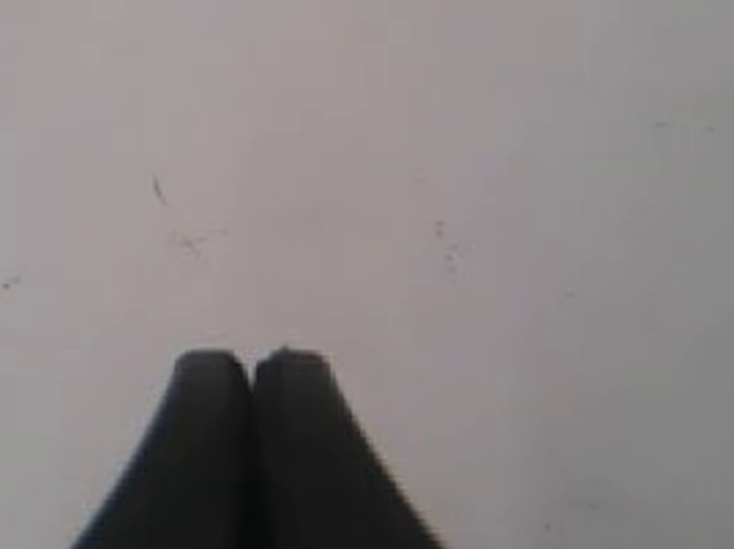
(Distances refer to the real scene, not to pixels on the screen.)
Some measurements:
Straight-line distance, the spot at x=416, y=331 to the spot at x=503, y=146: forty-eight millimetres.
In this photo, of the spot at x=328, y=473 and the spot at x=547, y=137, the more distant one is the spot at x=547, y=137.
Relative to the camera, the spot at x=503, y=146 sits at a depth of two hundred seventy-three millimetres.
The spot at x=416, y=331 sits two hundred forty-eight millimetres from the camera.
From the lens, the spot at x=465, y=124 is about two hundred seventy-six millimetres away.
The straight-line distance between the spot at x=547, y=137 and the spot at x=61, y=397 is one hundred nine millimetres.
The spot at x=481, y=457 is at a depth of two hundred thirty-four millimetres.
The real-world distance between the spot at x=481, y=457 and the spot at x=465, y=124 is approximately seventy-four millimetres.
